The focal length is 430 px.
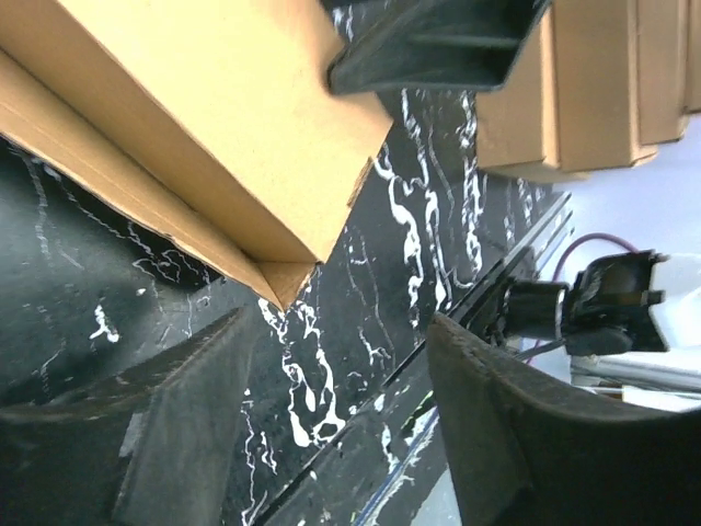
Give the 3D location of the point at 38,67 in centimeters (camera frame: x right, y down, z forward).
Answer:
(-9.5, -6.2, 13.3)

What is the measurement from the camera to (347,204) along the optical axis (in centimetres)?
19.8

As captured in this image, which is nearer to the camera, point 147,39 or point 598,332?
point 147,39

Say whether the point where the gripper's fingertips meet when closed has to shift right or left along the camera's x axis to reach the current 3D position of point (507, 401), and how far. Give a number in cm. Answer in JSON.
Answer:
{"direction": "right", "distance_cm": 3.1}

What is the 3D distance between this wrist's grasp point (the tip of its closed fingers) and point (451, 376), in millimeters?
49

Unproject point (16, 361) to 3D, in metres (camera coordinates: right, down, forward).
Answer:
(-0.112, 0.033, 0.146)

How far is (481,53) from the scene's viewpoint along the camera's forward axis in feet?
0.60

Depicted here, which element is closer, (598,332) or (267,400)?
(267,400)

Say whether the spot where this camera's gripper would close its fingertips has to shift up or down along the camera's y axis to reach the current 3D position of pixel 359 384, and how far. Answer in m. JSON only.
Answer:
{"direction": "down", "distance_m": 0.061}

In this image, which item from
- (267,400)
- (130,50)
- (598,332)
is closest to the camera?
(130,50)

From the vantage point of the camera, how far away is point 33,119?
126 millimetres

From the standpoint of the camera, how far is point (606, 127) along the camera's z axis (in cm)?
38.3

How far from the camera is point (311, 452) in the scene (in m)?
0.26

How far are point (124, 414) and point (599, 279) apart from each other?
416 millimetres

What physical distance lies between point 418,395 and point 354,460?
87mm

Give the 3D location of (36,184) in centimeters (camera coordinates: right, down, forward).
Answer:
(-10.8, -2.9, 15.0)

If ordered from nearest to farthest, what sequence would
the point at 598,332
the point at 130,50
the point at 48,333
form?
1. the point at 130,50
2. the point at 48,333
3. the point at 598,332

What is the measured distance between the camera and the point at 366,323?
0.29 meters

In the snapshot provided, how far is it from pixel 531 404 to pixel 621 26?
0.42 meters

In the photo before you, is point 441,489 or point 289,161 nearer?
point 289,161

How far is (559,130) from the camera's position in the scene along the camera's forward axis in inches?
16.13

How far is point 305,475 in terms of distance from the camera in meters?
0.25

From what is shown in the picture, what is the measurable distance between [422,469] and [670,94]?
0.38m

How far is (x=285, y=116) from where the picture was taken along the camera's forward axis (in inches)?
6.61

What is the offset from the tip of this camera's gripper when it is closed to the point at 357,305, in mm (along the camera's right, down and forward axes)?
(12, 7, 136)

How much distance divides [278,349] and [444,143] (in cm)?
23.6

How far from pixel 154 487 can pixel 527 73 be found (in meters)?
0.43
